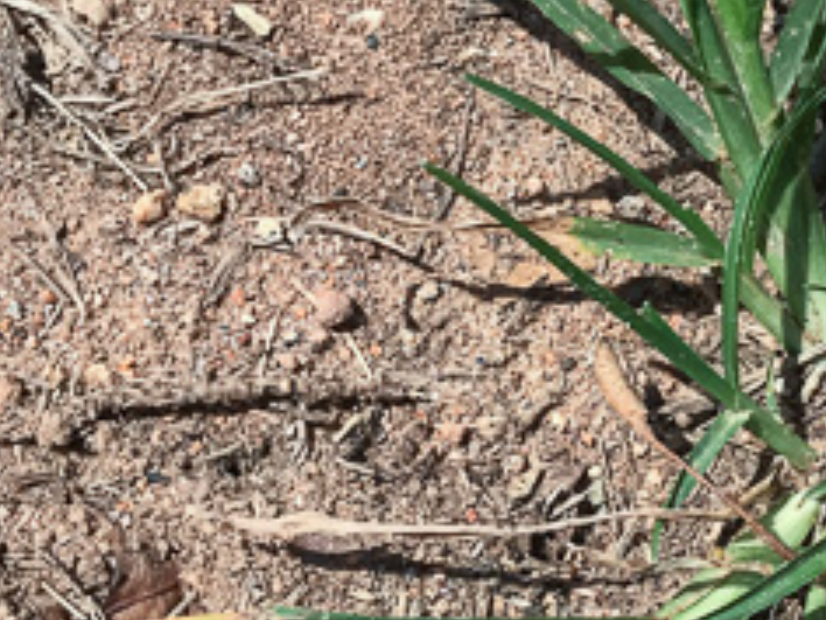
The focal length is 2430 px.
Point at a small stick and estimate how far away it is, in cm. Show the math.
Pixel: (453, 530)
Edges: (236, 527), (733, 520)
Size in the image = sqrt((733 - 236)^2 + (527 - 520)^2) = 497 px
Real size: about 6.4 cm
Depth = focal length * real size / size in the image = 2430 * 6.4 / 497 = 31.3 cm
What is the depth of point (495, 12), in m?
0.33
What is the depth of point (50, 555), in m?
0.32
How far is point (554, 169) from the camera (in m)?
0.33
